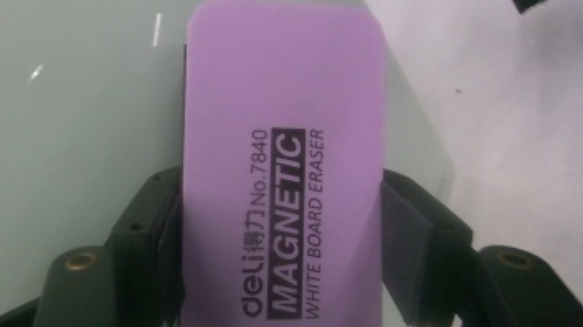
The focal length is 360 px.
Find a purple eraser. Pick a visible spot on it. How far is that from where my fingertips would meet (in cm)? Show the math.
Where the fingertips would meet: at (271, 195), depth ~ 11.4 cm
Purple eraser: at (286, 73), depth ~ 8.5 cm
Ahead = object depth - fingertip depth = 8.5 - 11.4 = -2.9 cm
Right of the fingertips ~ 0.1 cm
Down from the fingertips ~ -3.1 cm
Straight-line distance = sqrt(ahead**2 + right**2 + down**2) = sqrt((-2.9)**2 + 0.1**2 + (-3.1)**2) = 4.2 cm
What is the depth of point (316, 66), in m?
0.086
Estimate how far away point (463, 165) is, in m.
0.250
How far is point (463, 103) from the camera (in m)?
0.276
